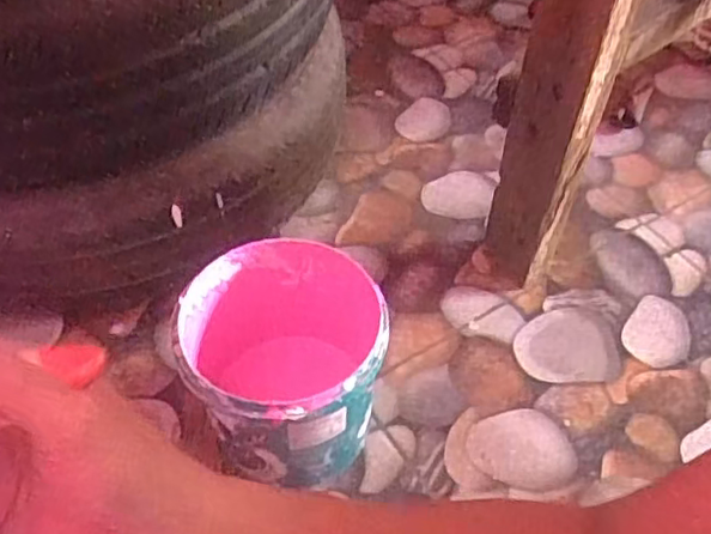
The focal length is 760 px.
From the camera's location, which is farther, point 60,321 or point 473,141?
point 473,141

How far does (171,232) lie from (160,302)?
0.307 feet

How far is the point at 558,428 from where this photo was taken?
707mm

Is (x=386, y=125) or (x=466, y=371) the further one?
(x=386, y=125)

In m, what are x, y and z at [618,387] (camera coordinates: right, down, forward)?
(0.254, 0.116, 0.732)

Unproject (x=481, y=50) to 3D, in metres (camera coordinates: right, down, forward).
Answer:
(0.180, -0.307, 1.079)

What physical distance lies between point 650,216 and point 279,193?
0.429 meters

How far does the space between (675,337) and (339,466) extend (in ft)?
1.208

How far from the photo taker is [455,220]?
870mm

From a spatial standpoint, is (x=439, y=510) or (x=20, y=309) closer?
(x=439, y=510)

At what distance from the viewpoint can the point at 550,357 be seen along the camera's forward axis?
29.89 inches

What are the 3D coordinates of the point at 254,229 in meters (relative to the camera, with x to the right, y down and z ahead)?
(-0.103, -0.038, 0.769)

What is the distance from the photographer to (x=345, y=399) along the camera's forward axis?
555mm

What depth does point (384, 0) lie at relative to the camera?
1.131 metres

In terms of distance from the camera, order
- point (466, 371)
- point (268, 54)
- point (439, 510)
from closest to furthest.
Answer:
point (439, 510), point (268, 54), point (466, 371)

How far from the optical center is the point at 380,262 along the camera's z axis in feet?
2.721

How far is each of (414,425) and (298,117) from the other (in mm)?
326

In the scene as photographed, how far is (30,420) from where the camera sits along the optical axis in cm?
23.9

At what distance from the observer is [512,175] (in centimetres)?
75.1

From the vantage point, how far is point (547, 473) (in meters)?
0.677

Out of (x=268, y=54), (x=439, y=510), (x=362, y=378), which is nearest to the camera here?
(x=439, y=510)

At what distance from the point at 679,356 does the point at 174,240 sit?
1.667 feet

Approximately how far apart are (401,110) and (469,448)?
0.485m
